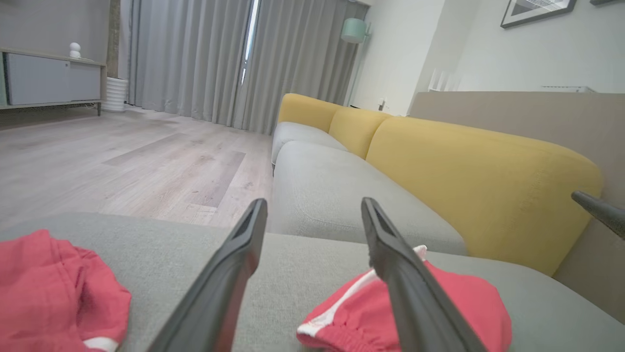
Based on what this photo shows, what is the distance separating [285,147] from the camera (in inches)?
57.33

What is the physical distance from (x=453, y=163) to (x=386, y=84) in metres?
1.64

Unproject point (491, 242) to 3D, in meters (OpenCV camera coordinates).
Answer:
(0.540, 0.166, 0.708)

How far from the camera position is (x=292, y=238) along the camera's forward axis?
426 mm

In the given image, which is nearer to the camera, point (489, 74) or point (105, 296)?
point (105, 296)

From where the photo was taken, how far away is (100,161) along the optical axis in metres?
1.36

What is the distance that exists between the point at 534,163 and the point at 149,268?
2.982 ft

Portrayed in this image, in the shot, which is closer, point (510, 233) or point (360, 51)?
point (510, 233)

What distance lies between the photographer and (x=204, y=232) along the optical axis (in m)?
0.38

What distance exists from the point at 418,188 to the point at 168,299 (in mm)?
1037

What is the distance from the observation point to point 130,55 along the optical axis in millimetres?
2942

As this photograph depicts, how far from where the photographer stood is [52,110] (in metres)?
2.04

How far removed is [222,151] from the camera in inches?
84.11

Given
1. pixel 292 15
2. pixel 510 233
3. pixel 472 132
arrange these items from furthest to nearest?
1. pixel 292 15
2. pixel 472 132
3. pixel 510 233

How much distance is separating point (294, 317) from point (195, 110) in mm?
3670

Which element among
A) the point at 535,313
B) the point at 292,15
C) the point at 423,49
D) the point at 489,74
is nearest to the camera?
the point at 535,313

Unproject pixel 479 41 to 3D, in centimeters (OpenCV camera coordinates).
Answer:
(115.1, -100.5, 159.0)

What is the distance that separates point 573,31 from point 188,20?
12.028ft

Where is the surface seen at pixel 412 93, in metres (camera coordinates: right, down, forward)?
(0.766, -0.714, 1.810)

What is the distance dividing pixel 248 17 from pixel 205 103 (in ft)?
4.11

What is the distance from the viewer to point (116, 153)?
1514 mm

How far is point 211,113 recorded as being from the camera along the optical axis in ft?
11.03

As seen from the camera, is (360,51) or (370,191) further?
(360,51)
